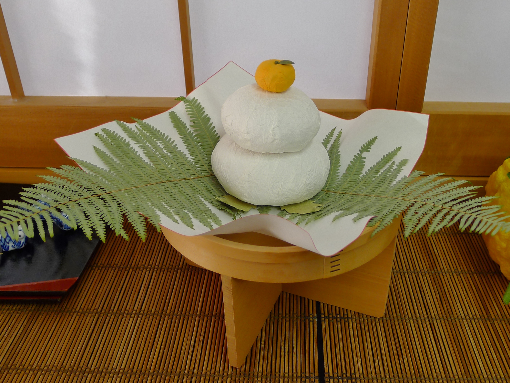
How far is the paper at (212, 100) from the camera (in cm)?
42.8
